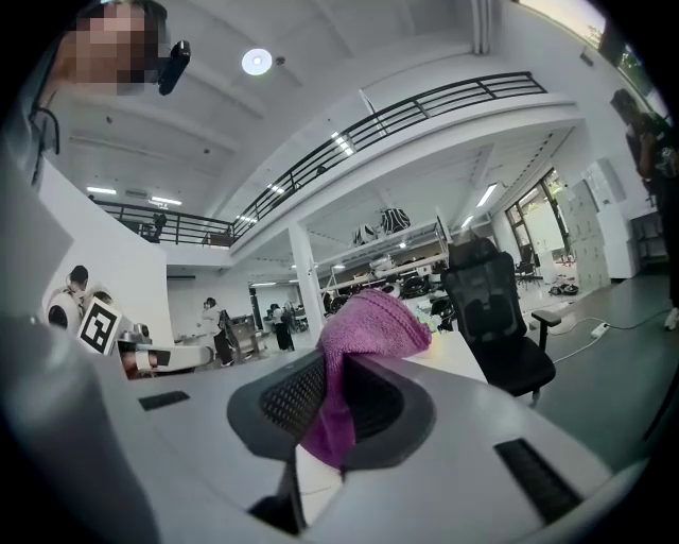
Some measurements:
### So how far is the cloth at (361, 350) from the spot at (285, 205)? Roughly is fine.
Around 10ft.

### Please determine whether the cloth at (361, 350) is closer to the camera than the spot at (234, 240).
Yep.

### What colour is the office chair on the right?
The office chair is black.

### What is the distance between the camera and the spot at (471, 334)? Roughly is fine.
Around 3ft.

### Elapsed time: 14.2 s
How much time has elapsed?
14.2 s

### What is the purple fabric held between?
The black gripper fingers

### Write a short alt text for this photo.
A gripper holds a piece of fabric in a large, bright workspace with an upper balcony.

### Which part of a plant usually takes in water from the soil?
The roots

